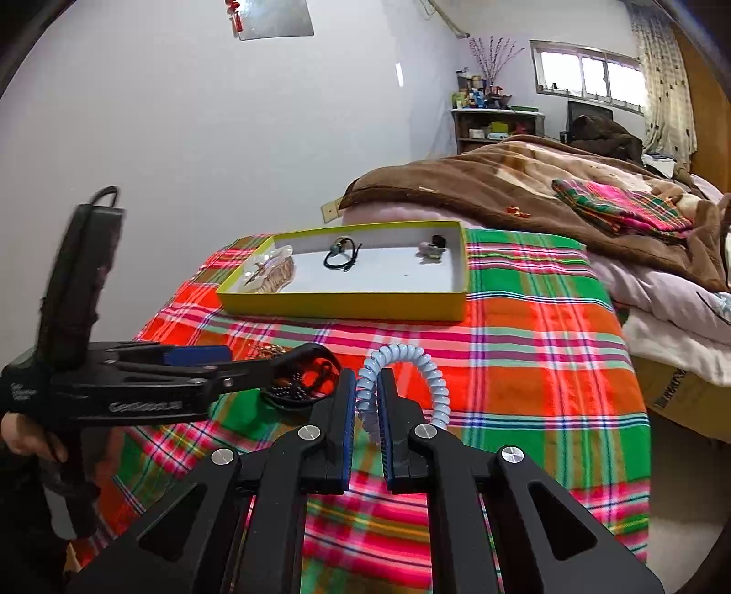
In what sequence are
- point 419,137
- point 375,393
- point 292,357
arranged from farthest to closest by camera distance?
point 419,137
point 292,357
point 375,393

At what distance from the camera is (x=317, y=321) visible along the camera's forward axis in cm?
27.8

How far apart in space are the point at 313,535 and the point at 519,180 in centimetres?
79.1

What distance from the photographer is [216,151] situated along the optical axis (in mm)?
812

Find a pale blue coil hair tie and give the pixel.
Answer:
(425, 366)

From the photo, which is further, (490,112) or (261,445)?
(490,112)

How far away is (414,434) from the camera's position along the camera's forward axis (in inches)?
3.06

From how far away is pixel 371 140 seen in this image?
52.93 inches

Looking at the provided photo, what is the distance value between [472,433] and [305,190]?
1.22 metres

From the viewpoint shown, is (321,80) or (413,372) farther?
(321,80)

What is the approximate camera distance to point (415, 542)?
11.2cm

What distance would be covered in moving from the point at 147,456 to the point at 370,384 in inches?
8.83

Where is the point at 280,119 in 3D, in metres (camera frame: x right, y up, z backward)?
(-0.342, 0.779, -0.948)

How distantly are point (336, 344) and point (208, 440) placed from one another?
5.59 inches

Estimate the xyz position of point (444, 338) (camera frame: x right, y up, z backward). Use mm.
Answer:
(69, -26, -229)

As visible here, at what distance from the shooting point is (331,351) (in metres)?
0.24

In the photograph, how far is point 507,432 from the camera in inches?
5.97

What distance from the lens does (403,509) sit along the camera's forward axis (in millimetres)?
130
